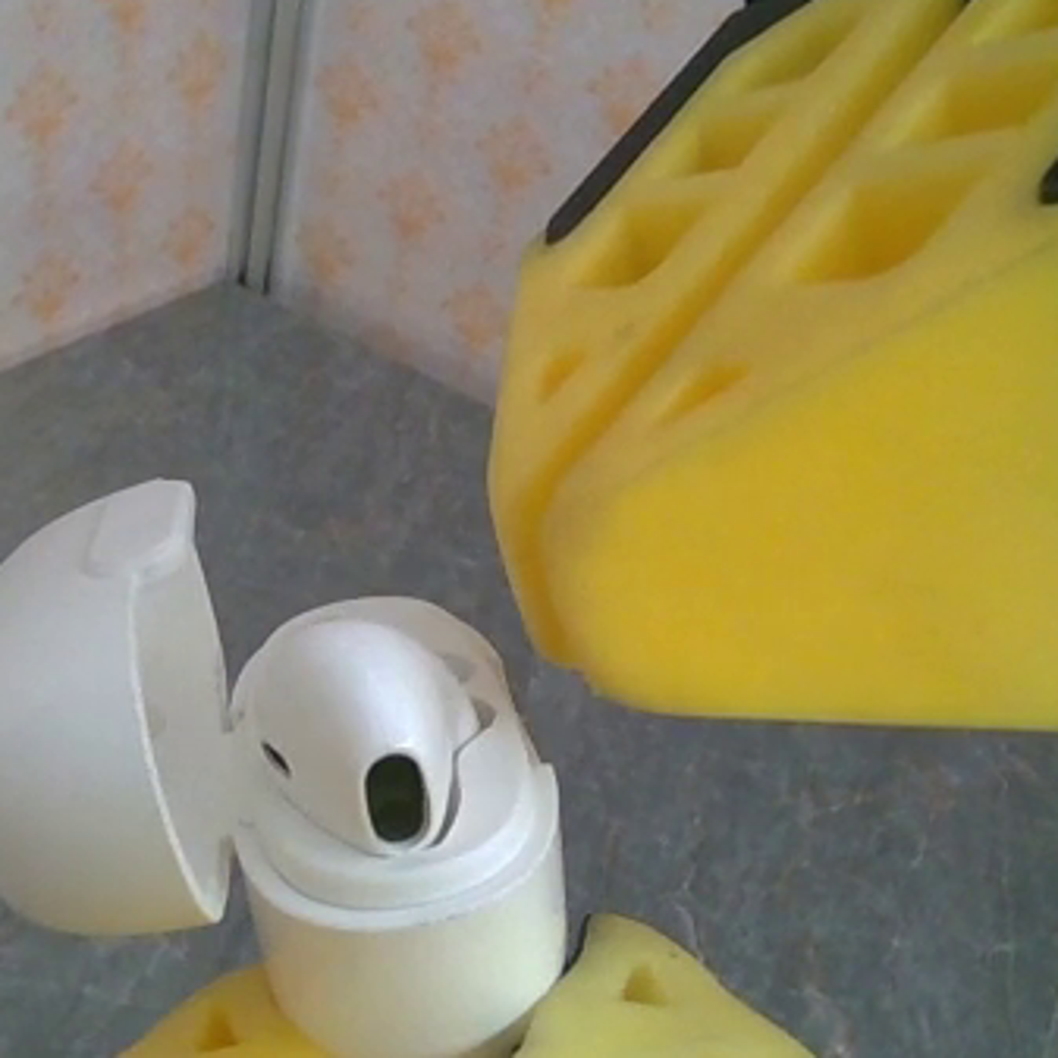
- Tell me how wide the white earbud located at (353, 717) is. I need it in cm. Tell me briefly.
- The width across the white earbud located at (353, 717) works out to 1.4 centimetres.
